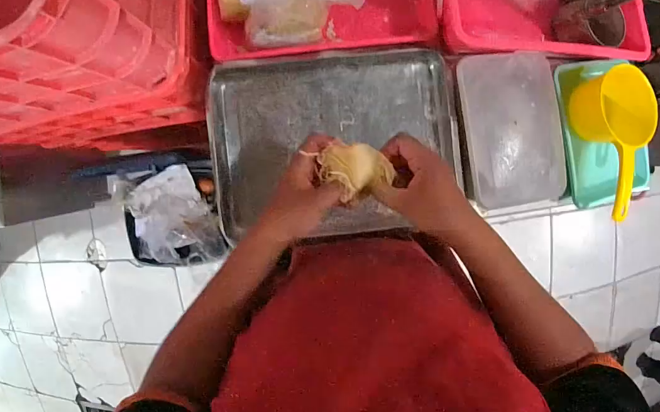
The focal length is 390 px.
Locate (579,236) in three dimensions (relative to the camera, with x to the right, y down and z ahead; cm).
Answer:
(111.4, 15.1, 147.5)

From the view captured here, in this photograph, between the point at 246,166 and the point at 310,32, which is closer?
the point at 310,32

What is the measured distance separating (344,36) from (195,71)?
25.9 centimetres

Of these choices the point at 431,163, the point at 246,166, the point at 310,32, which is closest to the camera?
the point at 431,163

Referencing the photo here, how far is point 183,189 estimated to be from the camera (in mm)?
1021

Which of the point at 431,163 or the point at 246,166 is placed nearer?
the point at 431,163

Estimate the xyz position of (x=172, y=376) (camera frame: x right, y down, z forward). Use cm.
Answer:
(-16.3, 17.6, 34.8)

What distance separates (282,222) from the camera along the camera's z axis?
44.1 centimetres

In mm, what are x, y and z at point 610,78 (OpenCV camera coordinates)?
(459, -203, 487)

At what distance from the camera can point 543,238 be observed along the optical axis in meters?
1.472

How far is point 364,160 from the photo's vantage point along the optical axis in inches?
17.14

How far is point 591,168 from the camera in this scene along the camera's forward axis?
1.958 feet

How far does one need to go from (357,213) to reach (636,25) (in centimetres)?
60.4

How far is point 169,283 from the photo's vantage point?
153.3 cm

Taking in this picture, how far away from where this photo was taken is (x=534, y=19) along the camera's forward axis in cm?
57.5

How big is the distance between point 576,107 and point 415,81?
0.301 m

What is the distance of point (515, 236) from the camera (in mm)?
1451

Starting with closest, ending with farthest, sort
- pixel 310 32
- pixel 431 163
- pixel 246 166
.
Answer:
pixel 431 163 < pixel 310 32 < pixel 246 166

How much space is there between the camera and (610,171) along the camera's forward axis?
0.613 m

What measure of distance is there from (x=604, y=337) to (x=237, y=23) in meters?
2.151

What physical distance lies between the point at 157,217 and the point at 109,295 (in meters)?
0.807

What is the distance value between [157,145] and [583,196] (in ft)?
3.846
